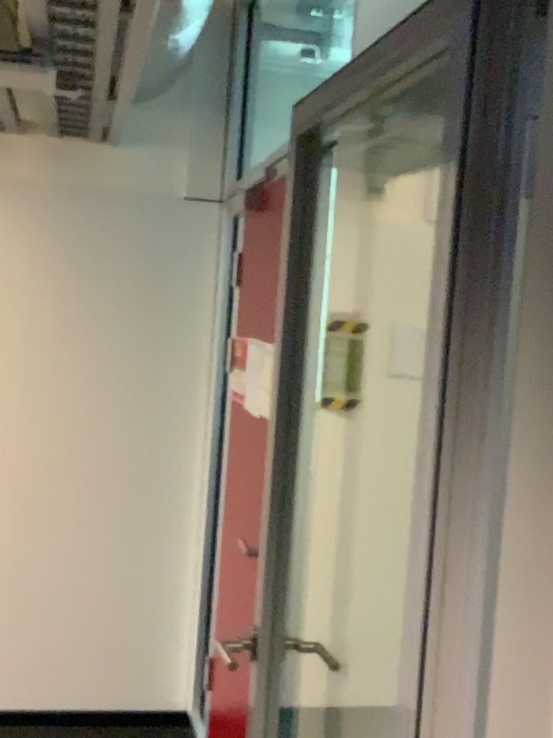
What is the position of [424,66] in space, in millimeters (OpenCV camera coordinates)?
(196, -400, 1473)

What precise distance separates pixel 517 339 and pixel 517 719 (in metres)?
0.42

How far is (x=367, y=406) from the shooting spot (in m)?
2.09

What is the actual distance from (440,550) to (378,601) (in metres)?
0.71

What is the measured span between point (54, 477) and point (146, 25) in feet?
7.60

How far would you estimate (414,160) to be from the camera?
6.86ft

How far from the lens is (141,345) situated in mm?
4377

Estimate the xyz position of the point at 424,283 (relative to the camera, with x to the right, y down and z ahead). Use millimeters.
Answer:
(264, -154, 1982)

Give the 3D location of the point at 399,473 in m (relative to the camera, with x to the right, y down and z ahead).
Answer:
(0.22, 0.19, 1.99)

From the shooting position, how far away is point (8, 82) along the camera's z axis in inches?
125

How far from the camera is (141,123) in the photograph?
440 centimetres

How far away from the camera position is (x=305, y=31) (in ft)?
13.3

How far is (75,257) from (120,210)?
0.26m

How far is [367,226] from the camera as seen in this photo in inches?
86.1

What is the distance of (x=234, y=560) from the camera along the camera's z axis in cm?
388

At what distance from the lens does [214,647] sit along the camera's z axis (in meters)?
3.84
